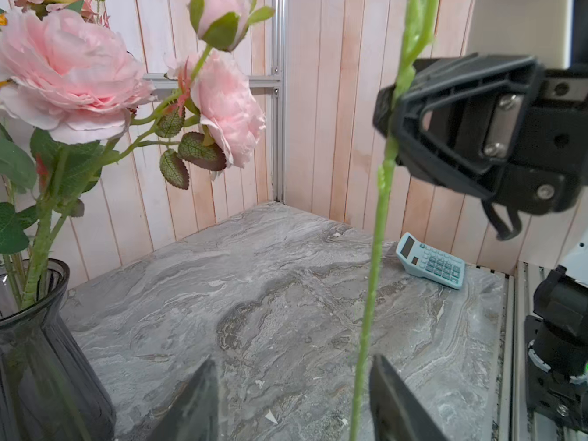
Q1. Left or right of the gripper: the dark ribbed vase at column 30, row 365?
A1. left

Q2. how far do the fingers have to go forward to get to the dark ribbed vase at column 30, row 365
In metres, please. Just the number.
A2. 0.110

